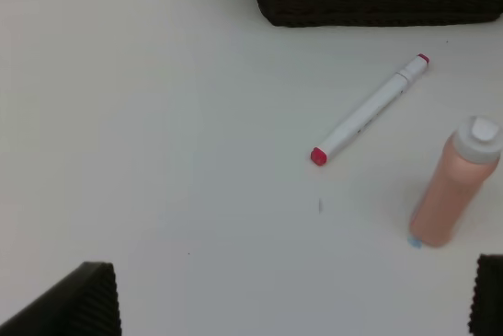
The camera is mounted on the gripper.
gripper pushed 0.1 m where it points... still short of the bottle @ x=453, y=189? yes
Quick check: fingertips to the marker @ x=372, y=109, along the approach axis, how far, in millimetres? About 334 mm.
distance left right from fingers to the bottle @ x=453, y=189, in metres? Something like 0.106 m right.
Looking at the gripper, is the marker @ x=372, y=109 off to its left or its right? Right, no doubt.
